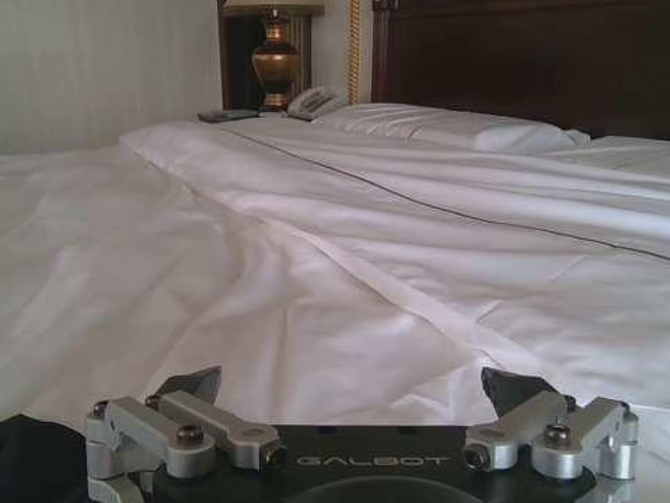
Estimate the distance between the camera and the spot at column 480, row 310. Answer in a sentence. From the viewpoint of this photo, the spot at column 480, row 310 is 463mm away.
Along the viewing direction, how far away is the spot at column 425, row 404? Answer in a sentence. Relative to the camera, the spot at column 425, row 404 sits at a depth of 411mm.
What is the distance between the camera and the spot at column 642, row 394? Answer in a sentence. The distance between the lens and the spot at column 642, row 394 is 350mm.
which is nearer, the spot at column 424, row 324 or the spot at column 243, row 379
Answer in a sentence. Between the spot at column 243, row 379 and the spot at column 424, row 324, the nearer to the camera turns out to be the spot at column 243, row 379.
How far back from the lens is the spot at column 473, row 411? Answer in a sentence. The distance from the camera to the spot at column 473, row 411 comes out to 405mm.
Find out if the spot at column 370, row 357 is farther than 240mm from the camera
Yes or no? yes
